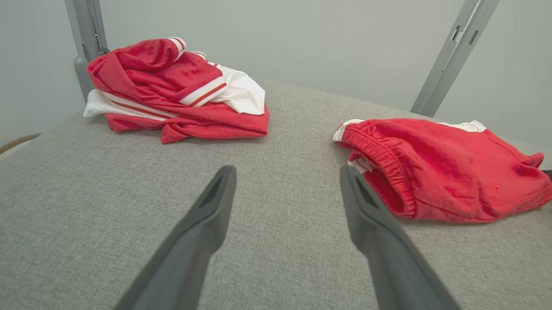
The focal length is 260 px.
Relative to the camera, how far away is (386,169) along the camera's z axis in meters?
0.234

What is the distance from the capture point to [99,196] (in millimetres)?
222

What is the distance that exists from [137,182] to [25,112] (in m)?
0.567

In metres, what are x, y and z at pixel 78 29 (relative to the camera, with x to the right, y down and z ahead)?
(-0.527, -0.336, 0.684)

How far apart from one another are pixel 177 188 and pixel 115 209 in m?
0.052

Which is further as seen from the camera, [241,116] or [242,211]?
[241,116]

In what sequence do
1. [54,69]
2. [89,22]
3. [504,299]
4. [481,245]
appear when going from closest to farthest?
[504,299] < [481,245] < [54,69] < [89,22]

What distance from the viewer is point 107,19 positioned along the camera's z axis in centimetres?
77.7

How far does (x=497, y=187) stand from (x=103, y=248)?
0.369m

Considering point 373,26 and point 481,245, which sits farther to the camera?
point 373,26

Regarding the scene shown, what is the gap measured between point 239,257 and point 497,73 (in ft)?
2.761

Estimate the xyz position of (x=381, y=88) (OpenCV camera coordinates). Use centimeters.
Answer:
(30.7, -19.4, 75.3)

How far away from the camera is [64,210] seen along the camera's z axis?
0.208 m

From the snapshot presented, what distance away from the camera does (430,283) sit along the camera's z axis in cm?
5.9

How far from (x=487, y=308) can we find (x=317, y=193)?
0.162 metres

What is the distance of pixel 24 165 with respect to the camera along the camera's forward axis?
0.806 ft

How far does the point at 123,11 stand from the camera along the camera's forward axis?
2.480 feet

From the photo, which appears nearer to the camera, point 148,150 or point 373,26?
point 148,150

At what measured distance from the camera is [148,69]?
0.973 ft

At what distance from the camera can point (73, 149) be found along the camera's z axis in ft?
0.873

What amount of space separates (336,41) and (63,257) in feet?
2.368

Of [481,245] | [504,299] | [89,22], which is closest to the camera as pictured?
[504,299]

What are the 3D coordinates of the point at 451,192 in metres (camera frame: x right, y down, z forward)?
(0.160, 0.035, 0.232)
